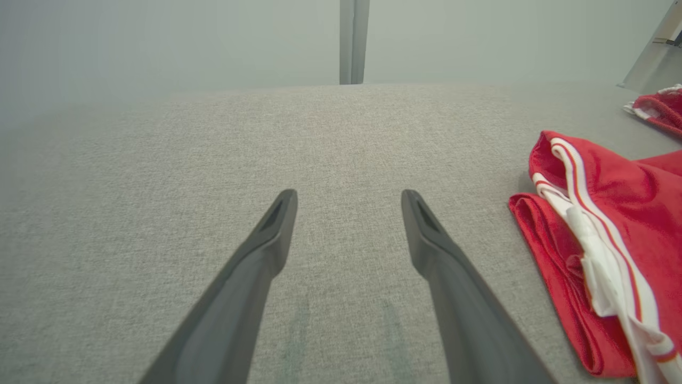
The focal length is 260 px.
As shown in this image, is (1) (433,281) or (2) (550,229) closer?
(1) (433,281)

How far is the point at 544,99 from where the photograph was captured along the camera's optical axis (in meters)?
0.365

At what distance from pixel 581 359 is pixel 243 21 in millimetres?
736

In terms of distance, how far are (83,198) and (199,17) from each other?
21.09 inches

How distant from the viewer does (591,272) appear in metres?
0.143

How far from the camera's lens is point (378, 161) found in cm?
23.8

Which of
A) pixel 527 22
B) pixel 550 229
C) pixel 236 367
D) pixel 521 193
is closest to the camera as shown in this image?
pixel 236 367

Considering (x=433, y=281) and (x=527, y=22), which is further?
(x=527, y=22)

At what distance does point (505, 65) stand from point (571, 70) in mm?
250

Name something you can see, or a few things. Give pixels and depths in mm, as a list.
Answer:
- garment (602, 240): 149 mm

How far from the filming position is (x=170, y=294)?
147 millimetres

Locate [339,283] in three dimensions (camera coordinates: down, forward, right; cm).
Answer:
(6.2, 15.5, -0.2)

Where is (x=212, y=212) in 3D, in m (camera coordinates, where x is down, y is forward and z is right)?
(0.023, 0.191, -0.096)

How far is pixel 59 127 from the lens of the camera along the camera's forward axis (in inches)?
11.61

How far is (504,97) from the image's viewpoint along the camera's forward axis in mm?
363

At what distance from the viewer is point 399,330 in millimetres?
139

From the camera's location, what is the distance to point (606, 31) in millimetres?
735

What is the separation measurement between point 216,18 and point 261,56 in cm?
12.2
